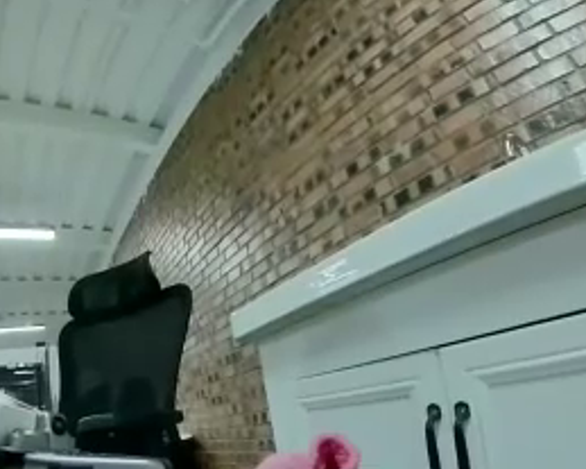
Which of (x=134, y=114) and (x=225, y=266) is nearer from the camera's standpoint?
(x=225, y=266)

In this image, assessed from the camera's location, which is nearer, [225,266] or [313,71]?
[313,71]

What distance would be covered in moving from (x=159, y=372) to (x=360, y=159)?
888mm

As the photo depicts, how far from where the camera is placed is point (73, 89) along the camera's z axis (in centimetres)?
239.0

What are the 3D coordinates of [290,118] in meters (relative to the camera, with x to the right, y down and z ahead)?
(-0.011, -0.476, 1.477)

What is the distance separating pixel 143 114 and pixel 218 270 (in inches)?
68.61

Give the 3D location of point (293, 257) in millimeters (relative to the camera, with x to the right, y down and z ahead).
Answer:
(0, 83, 1318)

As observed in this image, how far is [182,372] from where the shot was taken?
78.74 inches

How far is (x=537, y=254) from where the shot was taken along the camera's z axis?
298 mm

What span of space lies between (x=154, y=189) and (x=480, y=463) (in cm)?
285.6

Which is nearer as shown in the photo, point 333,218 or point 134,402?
point 134,402

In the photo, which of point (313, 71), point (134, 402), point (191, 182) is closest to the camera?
point (134, 402)

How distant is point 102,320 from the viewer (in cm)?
102.1

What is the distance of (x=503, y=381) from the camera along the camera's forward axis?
0.950 feet

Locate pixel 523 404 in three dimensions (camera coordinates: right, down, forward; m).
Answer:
(0.233, 0.151, 0.267)

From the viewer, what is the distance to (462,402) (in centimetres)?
31.2

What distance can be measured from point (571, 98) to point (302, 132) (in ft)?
3.030

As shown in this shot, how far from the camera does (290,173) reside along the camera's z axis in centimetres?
141.2

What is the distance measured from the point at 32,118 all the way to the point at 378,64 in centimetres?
249.3

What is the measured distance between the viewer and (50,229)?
320.1cm

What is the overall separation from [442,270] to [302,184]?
1.010 meters

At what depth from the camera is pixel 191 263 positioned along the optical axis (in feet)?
6.701

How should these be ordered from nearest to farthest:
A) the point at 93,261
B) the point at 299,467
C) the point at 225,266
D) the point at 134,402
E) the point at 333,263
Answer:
the point at 299,467, the point at 333,263, the point at 134,402, the point at 225,266, the point at 93,261
